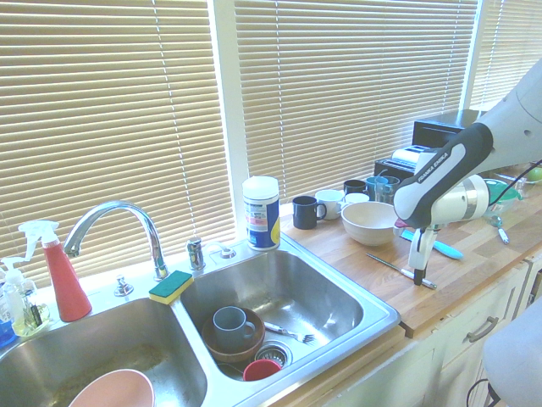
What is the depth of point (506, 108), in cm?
46.6
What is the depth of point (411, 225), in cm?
65.3
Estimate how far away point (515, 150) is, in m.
0.47
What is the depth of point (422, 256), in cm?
73.1
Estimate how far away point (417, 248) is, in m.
0.73
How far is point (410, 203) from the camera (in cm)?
62.9
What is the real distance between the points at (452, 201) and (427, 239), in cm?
13.2
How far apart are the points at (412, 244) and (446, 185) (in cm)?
22.4
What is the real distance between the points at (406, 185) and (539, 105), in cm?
25.1
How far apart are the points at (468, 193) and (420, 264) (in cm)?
19.3
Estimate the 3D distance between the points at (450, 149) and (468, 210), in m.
0.17
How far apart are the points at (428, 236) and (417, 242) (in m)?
0.04
